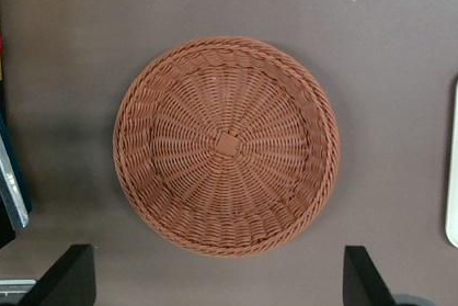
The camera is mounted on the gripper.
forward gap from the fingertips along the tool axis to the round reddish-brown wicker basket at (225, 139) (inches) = 16.4
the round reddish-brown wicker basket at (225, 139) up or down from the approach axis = down
